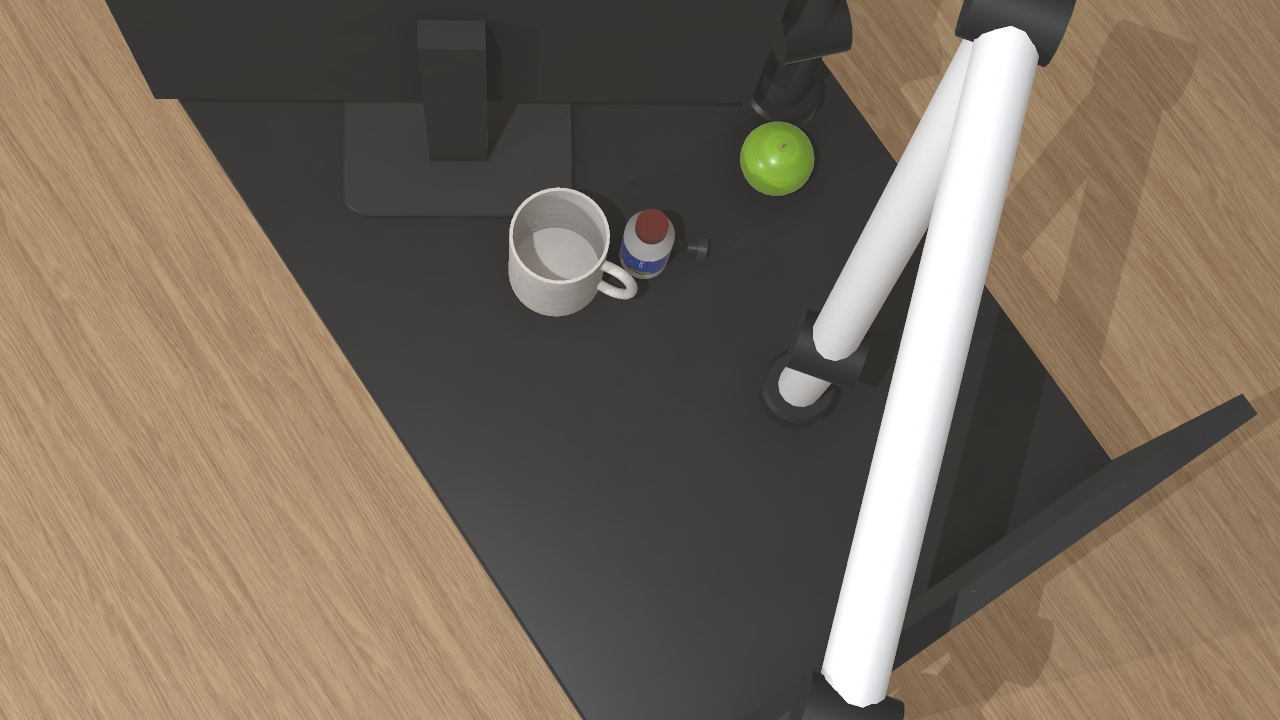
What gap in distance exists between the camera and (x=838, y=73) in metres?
2.665

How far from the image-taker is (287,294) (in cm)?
252.1

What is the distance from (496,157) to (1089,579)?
1242 mm

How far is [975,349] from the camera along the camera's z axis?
1699mm

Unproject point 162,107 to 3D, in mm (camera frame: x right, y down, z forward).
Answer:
(-695, -368, 2570)

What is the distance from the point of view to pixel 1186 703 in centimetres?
248.8

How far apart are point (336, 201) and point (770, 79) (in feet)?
1.405

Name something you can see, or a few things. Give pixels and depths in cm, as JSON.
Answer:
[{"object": "bottle", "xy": [647, 244], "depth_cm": 160.9}]

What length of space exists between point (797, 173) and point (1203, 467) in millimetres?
1173

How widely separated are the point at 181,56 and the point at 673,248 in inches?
19.30

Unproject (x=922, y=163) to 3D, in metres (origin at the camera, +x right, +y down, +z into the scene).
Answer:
(0.195, -0.136, 1.221)

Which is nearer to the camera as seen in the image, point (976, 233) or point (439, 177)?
point (976, 233)

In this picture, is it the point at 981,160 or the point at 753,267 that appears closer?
the point at 981,160

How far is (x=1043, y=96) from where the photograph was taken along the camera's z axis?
268.3 centimetres

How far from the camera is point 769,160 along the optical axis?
166.0cm

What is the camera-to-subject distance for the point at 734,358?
1.678 meters

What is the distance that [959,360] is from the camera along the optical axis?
1.070m
